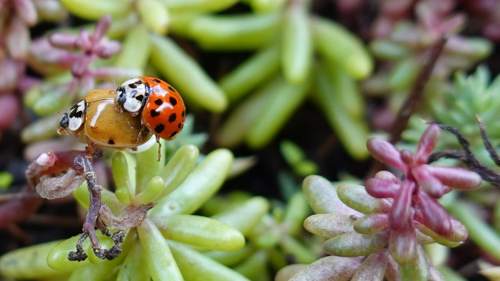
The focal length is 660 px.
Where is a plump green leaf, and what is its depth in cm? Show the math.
Position in the image: (235, 31)
Endpoints: (190, 33), (278, 28)
Size in the image = √((278 - 190)² + (33 - 28)²) = 88 px
True size ≈ 1.2 cm
Depth = focal length × true size / size in the image = 660 × 1.2 / 88 = 9.0 cm
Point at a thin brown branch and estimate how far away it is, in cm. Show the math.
Position in the image: (411, 100)
Endpoints: (368, 177), (443, 36)
Size in the image = √((443 - 368)² + (177 - 36)²) = 160 px
True size ≈ 1.7 cm
Depth = focal length × true size / size in the image = 660 × 1.7 / 160 = 7.0 cm
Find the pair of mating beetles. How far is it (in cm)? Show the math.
Position in the image: (122, 124)
Endpoints: (58, 126), (183, 105)
Size in the image = √((183 - 58)² + (126 - 105)²) = 127 px
True size ≈ 1.1 cm
Depth = focal length × true size / size in the image = 660 × 1.1 / 127 = 5.7 cm
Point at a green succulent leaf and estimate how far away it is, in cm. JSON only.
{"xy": [200, 231], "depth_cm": 5.8}
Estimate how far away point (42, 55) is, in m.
0.075
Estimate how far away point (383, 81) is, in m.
0.090
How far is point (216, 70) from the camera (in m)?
0.099
